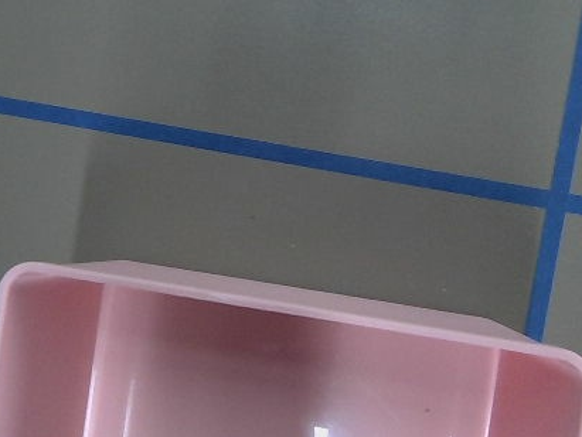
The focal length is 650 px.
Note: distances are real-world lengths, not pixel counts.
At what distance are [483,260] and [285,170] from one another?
0.119m

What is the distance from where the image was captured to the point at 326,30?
0.364 m

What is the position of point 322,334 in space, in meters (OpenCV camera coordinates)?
(0.017, 0.064, 0.370)

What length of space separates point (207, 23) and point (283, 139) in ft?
0.264

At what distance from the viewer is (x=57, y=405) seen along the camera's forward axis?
1.118ft

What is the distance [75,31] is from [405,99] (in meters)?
0.195

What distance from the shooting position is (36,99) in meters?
0.378

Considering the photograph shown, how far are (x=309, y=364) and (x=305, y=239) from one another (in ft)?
0.227

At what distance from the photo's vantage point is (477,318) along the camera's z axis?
348mm

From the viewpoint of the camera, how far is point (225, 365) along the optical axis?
37.5 centimetres

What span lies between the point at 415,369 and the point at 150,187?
0.180 metres

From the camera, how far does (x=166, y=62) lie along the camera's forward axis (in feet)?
1.219

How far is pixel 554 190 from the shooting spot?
360mm

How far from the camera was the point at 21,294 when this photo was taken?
11.29 inches

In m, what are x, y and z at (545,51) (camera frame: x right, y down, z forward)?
(0.138, -0.091, 0.356)

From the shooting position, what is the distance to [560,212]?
360mm

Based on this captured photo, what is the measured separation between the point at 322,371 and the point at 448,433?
0.075 metres

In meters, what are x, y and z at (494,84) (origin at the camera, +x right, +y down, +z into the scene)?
(0.111, -0.074, 0.359)
